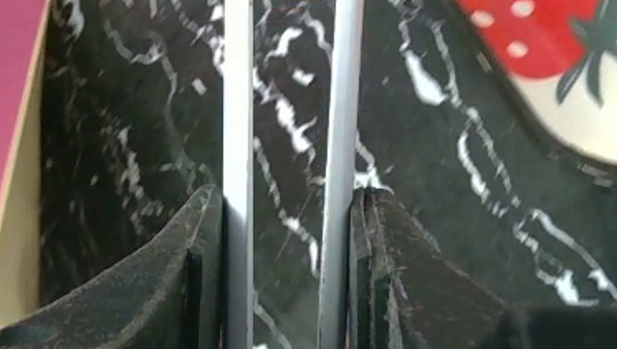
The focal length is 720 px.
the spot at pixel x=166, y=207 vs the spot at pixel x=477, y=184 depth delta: 4.5 inches.
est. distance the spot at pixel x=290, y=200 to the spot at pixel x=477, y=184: 3.5 inches.
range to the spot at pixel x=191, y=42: 15.0 inches.
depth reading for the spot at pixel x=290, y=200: 12.9 inches.
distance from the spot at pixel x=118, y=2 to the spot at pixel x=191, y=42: 2.8 inches.
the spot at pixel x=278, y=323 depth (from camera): 13.0 inches.
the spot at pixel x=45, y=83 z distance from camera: 18.3 inches.
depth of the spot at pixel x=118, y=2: 16.5 inches.
